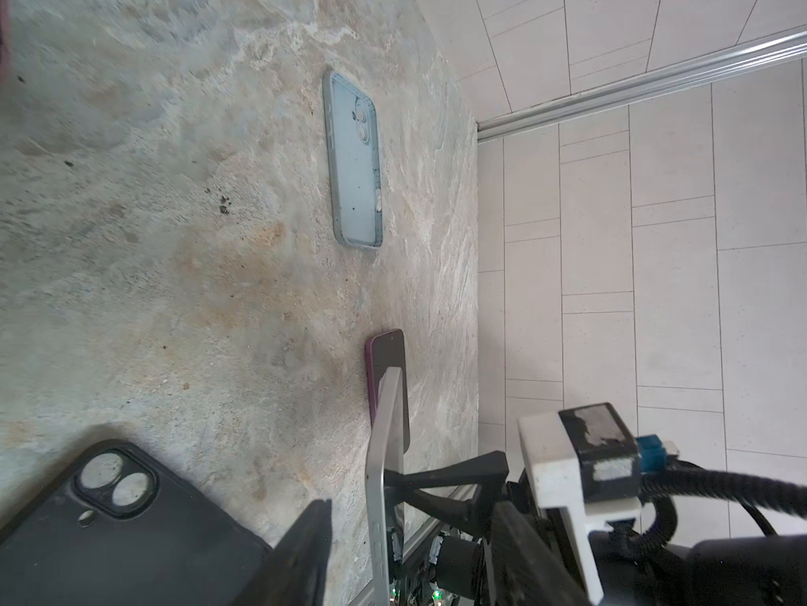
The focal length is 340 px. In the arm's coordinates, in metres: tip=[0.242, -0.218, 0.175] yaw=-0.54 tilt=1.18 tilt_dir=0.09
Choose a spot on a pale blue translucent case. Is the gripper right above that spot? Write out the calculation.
Pale blue translucent case: pixel (354, 160)
Spot straight below the gripper: (110, 454)
Error right in the picture ≈ 0.178 m
Error up in the picture ≈ 0.234 m
Picture right, in the arm's axes = (cos(yaw), sin(yaw)) = (cos(-0.54), sin(-0.54)) = (0.858, -0.514)
Picture up, in the arm's axes = (-sin(yaw), cos(yaw)) = (0.514, 0.858)
Move = error right × picture right + error up × picture up = 0.178 × (0.858, -0.514) + 0.234 × (0.514, 0.858) = (0.273, 0.109) m
Goal = tip + move = (0.242, -0.218) + (0.273, 0.109) = (0.515, -0.109) m
Length of the move = √(0.273² + 0.109²) = 0.294 m
Lined up (within 0.02 m)? 0.294 ≥ 0.02, so no
